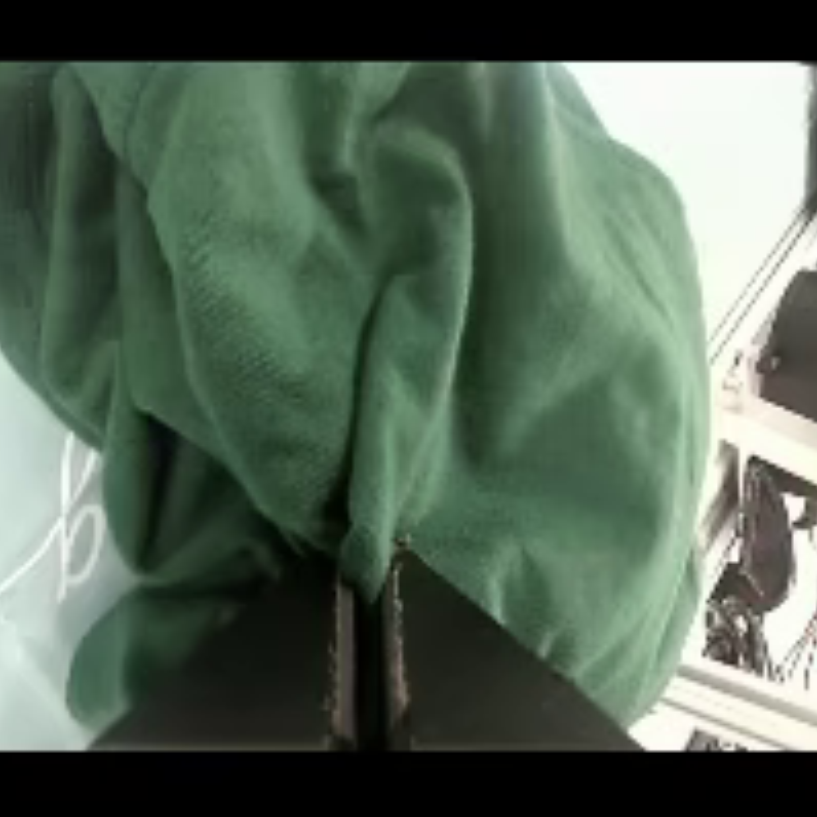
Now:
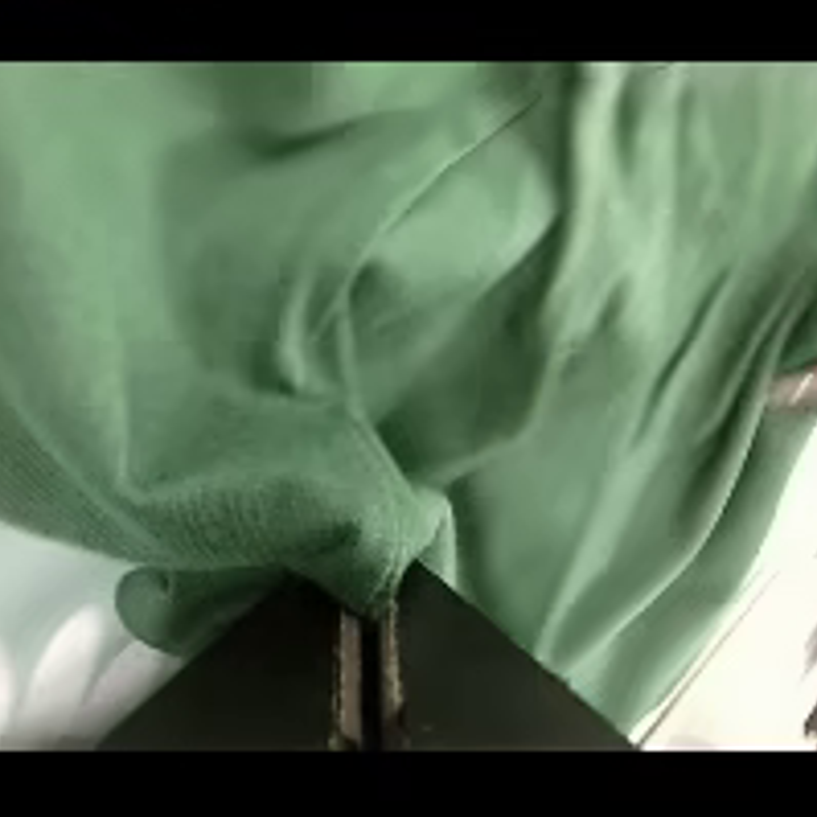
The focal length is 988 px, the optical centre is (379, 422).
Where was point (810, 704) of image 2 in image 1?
[709, 585]
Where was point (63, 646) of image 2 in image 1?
out of view
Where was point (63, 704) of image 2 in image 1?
out of view
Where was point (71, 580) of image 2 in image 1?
out of view
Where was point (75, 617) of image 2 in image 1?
out of view
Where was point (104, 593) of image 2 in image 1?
out of view
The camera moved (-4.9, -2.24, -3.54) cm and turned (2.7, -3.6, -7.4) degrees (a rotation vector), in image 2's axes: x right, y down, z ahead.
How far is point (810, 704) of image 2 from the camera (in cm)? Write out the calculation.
Same point in image 1: (709, 585)
Lens distortion: small
Without the rotation = (709, 585) rotated by (-2.7, 3.6, 7.4) degrees = (755, 684)
Shift in x = 755 - 810 = -55 px
Pixels from centre = 755 - 379 = 376 px
Depth = (focal length × move right - pixels from centre × move ahead) / shift = (988 × (-4.9) - 376 × (-3.54)) / (-55) = (-4841.2 - (-1331.04)) / (-55) = -3510.16 / (-55) = 63.8 cm
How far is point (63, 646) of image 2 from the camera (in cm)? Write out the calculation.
Same point in image 1: out of view, so can't triangulate
Depth ≈ 20.9 cm
